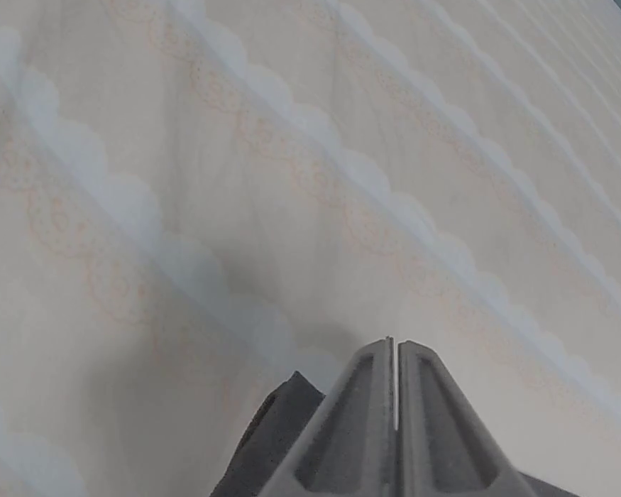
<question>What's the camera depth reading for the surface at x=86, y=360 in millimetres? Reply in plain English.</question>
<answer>In camera coordinates, the surface at x=86, y=360 has a depth of 105 mm.</answer>
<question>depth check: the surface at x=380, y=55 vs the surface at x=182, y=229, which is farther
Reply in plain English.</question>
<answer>Comparing the surface at x=380, y=55 with the surface at x=182, y=229, the object at greater depth is the surface at x=380, y=55.</answer>
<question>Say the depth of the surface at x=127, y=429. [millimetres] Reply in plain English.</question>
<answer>The camera is separated from the surface at x=127, y=429 by 105 mm.</answer>
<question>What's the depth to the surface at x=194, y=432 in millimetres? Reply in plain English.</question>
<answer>The surface at x=194, y=432 is at a depth of 111 mm.</answer>
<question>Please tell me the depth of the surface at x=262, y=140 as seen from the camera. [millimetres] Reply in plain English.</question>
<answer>The camera depth at the surface at x=262, y=140 is 142 mm.</answer>
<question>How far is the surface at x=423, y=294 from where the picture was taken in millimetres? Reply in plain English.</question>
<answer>The camera is separated from the surface at x=423, y=294 by 153 mm.</answer>
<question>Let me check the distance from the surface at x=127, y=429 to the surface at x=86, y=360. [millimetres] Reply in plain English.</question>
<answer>The 3D distance between the surface at x=127, y=429 and the surface at x=86, y=360 comes to 23 mm.</answer>
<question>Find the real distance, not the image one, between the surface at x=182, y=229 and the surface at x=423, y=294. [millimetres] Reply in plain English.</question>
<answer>The segment joining the surface at x=182, y=229 and the surface at x=423, y=294 has a length of 97 mm.</answer>
